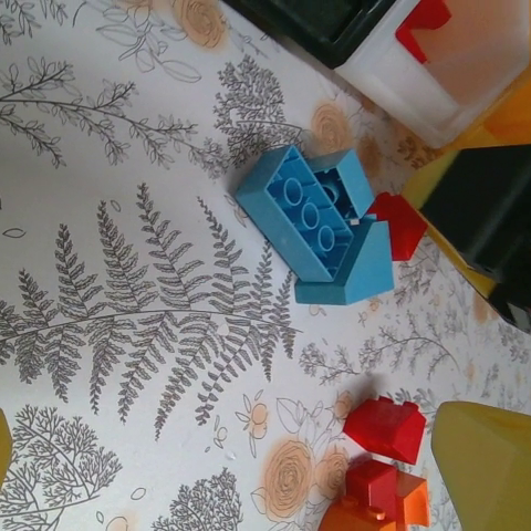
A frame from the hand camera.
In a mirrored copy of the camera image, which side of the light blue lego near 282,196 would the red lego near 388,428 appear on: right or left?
left
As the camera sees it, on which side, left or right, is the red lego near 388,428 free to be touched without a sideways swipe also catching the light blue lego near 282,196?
right
